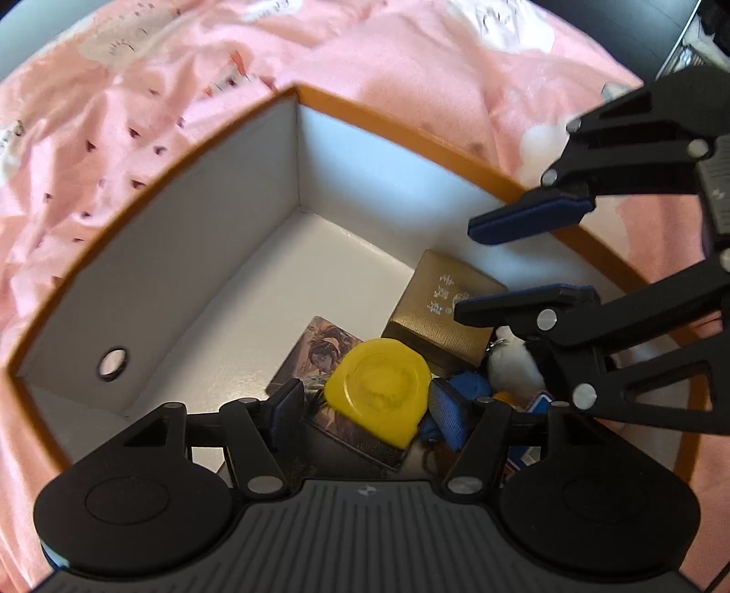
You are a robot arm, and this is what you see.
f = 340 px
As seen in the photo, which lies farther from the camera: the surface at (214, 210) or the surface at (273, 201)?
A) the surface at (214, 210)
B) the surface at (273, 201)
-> B)
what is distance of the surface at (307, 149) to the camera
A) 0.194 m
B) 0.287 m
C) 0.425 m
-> A)
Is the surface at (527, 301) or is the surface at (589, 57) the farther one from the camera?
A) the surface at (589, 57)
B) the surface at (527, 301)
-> A)
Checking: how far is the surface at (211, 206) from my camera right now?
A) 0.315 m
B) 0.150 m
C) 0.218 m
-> B)
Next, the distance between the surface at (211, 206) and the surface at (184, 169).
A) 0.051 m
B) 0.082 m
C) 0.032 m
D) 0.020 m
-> C)
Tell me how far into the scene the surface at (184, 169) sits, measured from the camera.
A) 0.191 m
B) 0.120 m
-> B)
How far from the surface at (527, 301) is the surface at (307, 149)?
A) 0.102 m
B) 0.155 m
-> B)
